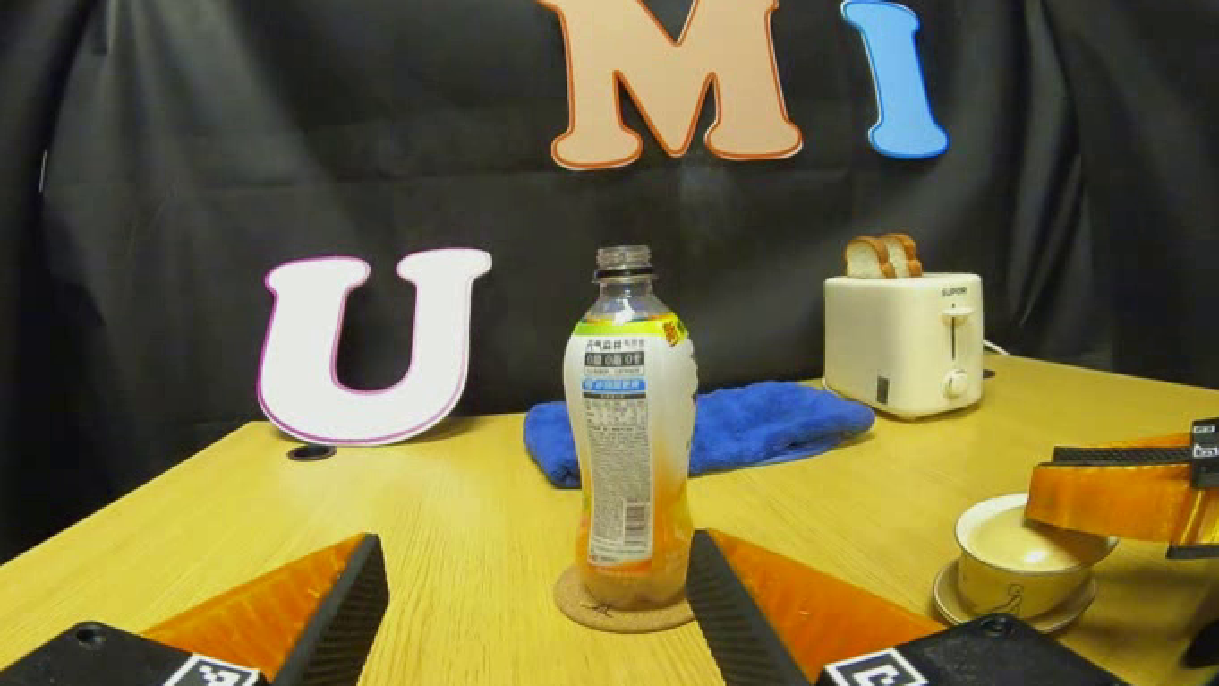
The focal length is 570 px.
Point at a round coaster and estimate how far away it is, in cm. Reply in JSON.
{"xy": [620, 620], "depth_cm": 22.8}
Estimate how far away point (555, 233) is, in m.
0.706
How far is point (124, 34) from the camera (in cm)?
59.0
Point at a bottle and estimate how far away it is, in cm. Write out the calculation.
Location: (629, 366)
Edges: (571, 427), (691, 427)
Size in pixels = 691 - 571 = 120 px
Physical size ~ 4.9 cm
Distance = focal length * physical size / size in pixels = 570 * 4.9 / 120 = 23.3 cm
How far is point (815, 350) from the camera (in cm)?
71.8
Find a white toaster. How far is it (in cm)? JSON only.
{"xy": [899, 321], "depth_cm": 45.0}
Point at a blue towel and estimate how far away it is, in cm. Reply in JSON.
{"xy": [772, 420], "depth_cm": 45.1}
